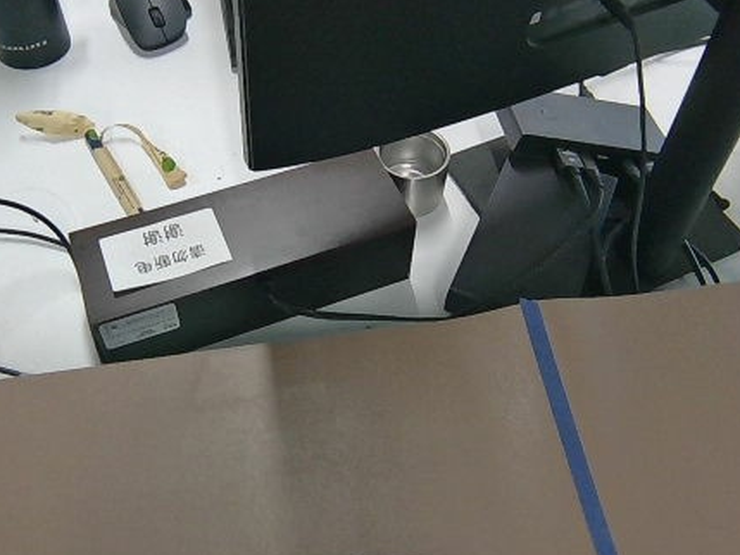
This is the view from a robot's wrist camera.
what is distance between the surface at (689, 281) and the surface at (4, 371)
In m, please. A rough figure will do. About 0.50 m apart.
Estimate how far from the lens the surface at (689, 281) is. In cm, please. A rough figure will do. Approximately 61 cm.
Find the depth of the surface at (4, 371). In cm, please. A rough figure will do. Maybe 53 cm.
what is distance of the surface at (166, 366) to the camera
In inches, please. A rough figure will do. 17 in.
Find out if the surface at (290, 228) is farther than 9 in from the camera yes
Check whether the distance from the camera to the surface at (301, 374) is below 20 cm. no
